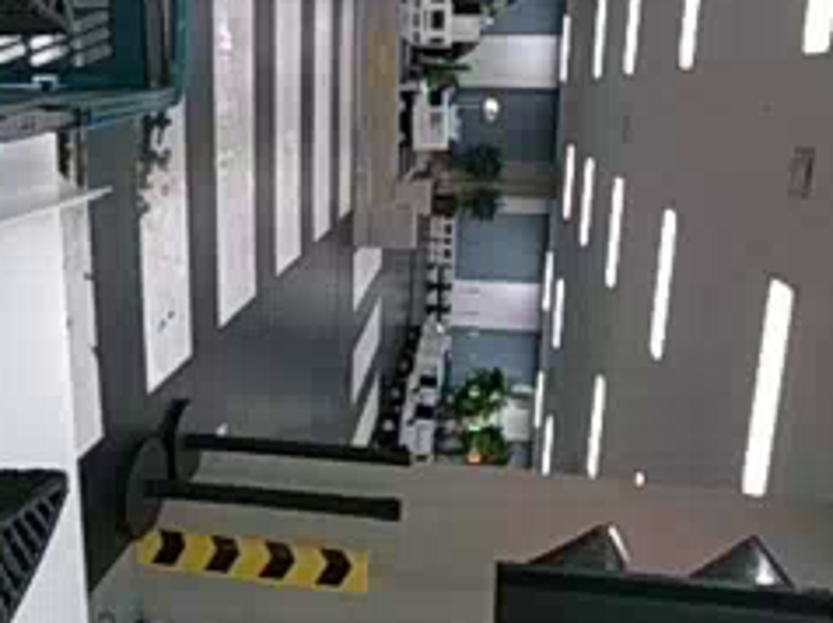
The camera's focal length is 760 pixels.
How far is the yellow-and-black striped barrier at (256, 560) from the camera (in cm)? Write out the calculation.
Physical span ~ 77.5 cm
Endpoints: (138, 545), (367, 574)
Span in pixels = sqrt((367 - 138)**2 + (574 - 545)**2) = 231 px
Depth = focal length * physical span / span in pixels = 760 * 77.5 / 231 = 255.0 cm
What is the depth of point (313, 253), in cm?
506.5
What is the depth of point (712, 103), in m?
5.230
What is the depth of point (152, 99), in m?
0.412
